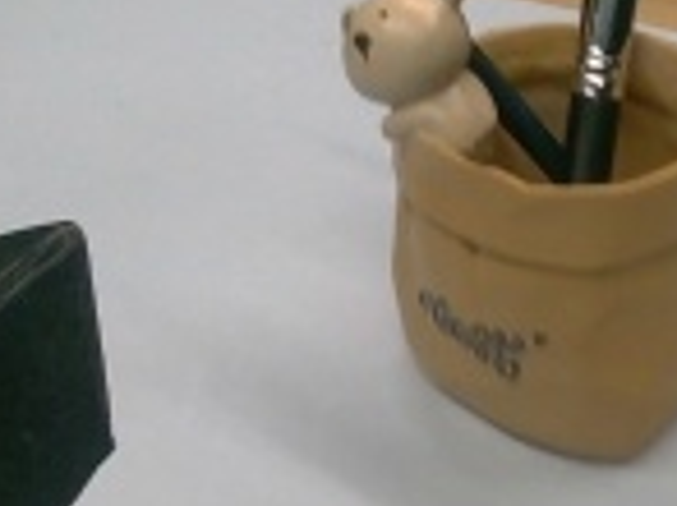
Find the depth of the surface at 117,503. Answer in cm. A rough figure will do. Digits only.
25

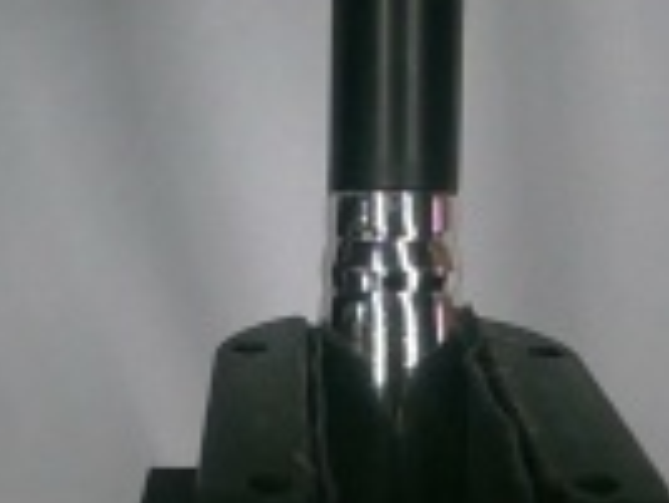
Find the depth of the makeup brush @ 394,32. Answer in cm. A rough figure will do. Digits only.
10

